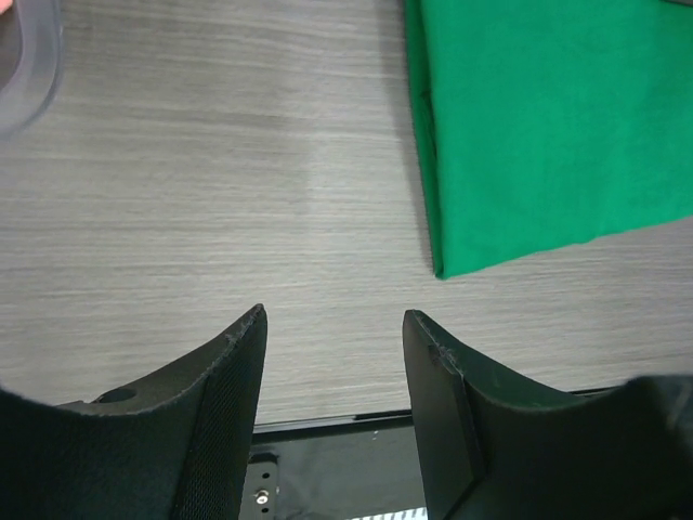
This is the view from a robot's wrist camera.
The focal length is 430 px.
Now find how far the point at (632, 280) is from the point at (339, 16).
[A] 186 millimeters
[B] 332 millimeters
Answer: B
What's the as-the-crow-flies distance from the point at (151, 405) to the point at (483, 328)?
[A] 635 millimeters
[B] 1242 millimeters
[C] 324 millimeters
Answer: C
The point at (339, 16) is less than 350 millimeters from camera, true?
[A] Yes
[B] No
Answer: A
